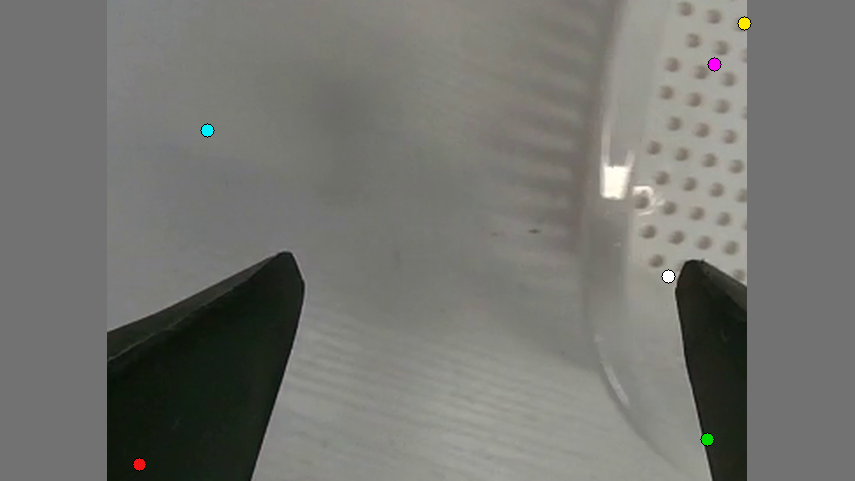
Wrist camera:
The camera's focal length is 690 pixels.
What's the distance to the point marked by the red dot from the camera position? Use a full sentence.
The camera's distance to the point marked by the red dot comes out to 9.6 cm.

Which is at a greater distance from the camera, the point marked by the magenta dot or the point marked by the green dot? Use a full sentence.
Of the point marked by the magenta dot and the point marked by the green dot, the camera is farther from the point marked by the magenta dot.

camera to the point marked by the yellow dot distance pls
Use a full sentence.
By my estimate, the point marked by the yellow dot is 25.2 cm from the camera.

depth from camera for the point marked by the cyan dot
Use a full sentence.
The range from the camera to the point marked by the cyan dot is 24.6 cm.

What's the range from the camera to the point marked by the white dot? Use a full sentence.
The camera is separated from the point marked by the white dot by 26.9 cm.

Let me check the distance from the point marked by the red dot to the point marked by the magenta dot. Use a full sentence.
The direct distance between the point marked by the red dot and the point marked by the magenta dot works out to 23.9 cm.

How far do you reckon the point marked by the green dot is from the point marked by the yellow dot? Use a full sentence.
The vector from the point marked by the green dot to the point marked by the yellow dot has a length of 18.9 cm.

